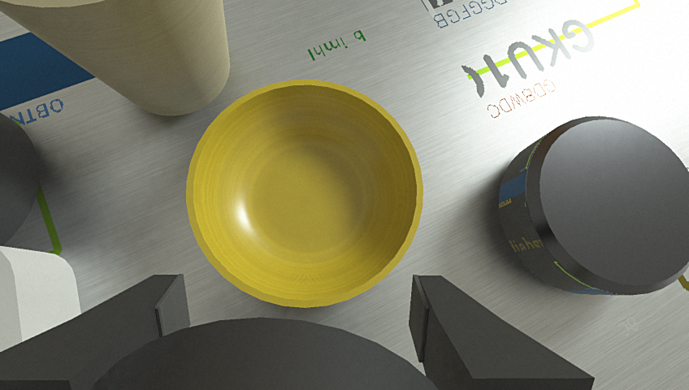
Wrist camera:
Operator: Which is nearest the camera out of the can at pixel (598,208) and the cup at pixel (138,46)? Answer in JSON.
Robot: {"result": "cup"}
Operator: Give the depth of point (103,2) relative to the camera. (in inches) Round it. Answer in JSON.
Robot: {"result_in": 4}
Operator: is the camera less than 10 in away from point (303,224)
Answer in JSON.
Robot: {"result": true}
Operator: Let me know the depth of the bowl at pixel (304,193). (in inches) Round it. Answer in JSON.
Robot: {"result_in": 8}
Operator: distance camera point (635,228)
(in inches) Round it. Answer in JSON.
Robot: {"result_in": 7}
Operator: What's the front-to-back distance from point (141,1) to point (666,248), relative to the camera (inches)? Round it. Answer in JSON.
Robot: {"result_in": 2}
